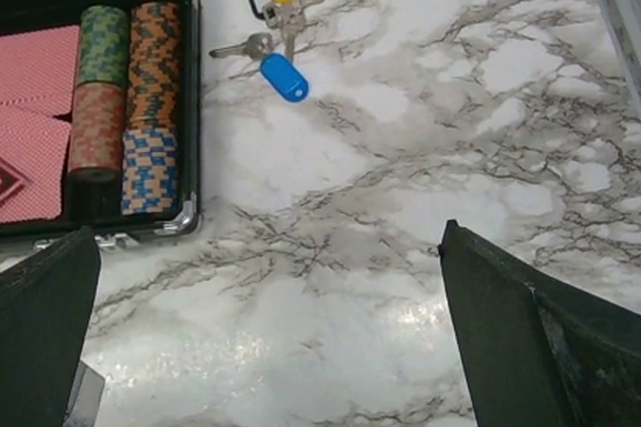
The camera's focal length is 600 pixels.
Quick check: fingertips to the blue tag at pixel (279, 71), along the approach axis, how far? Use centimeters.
About 28.0 cm, forward only.

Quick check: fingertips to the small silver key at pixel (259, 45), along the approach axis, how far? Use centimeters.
About 30.7 cm, forward only.

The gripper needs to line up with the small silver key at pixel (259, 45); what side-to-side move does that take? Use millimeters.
Looks like 18 mm to the left.

